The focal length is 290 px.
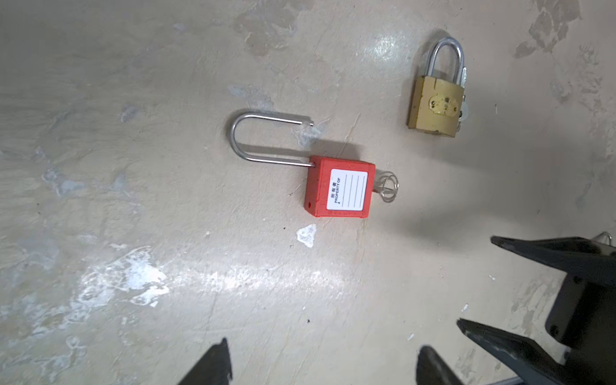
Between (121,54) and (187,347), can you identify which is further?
(187,347)

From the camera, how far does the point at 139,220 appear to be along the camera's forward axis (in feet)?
0.585

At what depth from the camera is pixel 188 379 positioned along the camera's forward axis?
0.077 metres

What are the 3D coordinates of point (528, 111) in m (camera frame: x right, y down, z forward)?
(0.239, -0.083, 0.307)

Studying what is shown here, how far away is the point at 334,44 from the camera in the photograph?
8.11 inches

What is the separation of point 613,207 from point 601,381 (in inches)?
16.74

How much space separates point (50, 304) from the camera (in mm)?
168

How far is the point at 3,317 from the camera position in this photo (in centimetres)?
16.1

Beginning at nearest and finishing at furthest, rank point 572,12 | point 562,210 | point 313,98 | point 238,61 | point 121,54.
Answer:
point 121,54 → point 238,61 → point 313,98 → point 572,12 → point 562,210

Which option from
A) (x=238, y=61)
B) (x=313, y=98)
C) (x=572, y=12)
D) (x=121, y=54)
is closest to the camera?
(x=121, y=54)

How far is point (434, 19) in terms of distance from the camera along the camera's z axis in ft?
0.774

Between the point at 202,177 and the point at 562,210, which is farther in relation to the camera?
the point at 562,210

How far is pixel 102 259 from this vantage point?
0.174m

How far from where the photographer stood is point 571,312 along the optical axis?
0.193 metres

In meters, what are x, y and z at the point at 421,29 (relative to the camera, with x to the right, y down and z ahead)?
(0.091, -0.122, 0.233)

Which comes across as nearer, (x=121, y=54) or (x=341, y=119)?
(x=121, y=54)

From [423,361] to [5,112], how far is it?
206 millimetres

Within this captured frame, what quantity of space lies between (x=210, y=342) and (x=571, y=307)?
25.2cm

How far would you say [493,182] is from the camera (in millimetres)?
306

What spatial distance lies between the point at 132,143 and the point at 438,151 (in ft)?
0.778

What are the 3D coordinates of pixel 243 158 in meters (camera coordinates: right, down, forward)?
(-0.042, -0.021, 0.195)

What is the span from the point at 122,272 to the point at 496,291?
0.383 meters

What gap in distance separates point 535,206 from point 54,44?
454 mm
